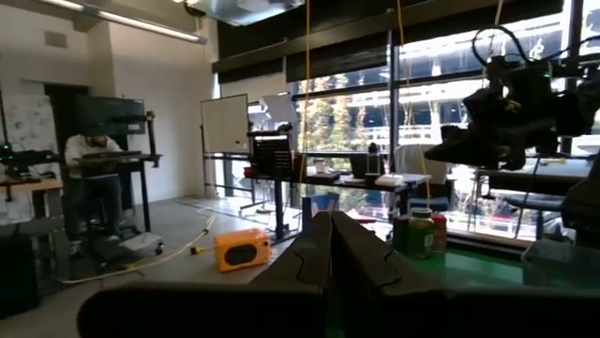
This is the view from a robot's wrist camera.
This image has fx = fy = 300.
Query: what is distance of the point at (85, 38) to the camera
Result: 403cm
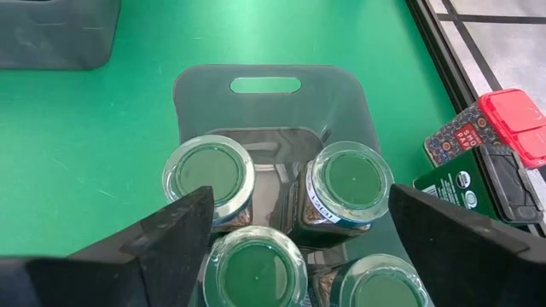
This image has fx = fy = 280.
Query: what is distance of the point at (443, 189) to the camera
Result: 23cm
